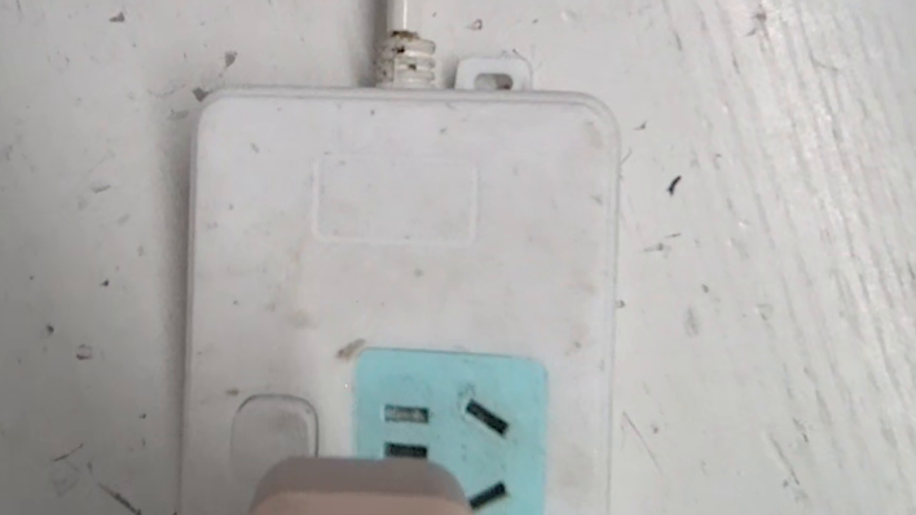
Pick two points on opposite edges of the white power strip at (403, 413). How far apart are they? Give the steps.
True size ~ 7.7 cm
Opposite edges: (184, 408), (609, 419)
Size in the image = sqrt((609 - 184)**2 + (419 - 408)**2) = 425 px
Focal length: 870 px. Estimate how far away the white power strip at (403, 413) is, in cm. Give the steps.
Distance = focal length * true size / size in the image = 870 * 7.7 / 425 = 15.8 cm
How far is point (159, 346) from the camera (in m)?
0.195
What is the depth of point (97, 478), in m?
0.197
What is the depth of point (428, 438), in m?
0.157
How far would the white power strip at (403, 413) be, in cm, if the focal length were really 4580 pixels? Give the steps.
Distance = focal length * true size / size in the image = 4580 * 7.7 / 425 = 83.0 cm
